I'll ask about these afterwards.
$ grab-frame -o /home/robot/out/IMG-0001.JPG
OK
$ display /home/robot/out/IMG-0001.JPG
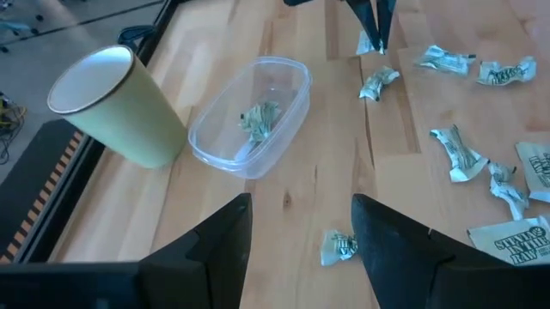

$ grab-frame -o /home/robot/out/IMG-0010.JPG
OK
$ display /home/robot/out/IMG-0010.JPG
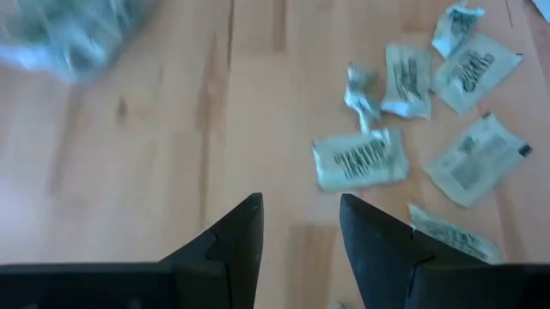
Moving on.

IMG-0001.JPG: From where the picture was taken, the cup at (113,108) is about 0.258 m away.
